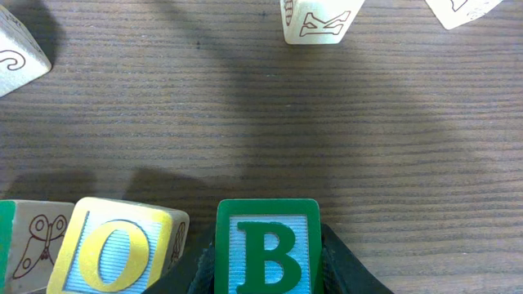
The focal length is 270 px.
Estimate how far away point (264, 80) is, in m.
0.128
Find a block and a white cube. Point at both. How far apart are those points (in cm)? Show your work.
Block: pixel (267, 228), depth ~ 7.7 cm
White cube: pixel (24, 61), depth ~ 10.7 cm
Offset across the image ~ 11.5 cm
Depth offset = 10.7 - 7.7 = 3.0 cm
Total distance = sqrt(offset across the image**2 + depth offset**2) = sqrt(11.5**2 + 3.0**2) = 11.9 cm
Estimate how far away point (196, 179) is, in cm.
11.4
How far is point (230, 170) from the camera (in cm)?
11.6
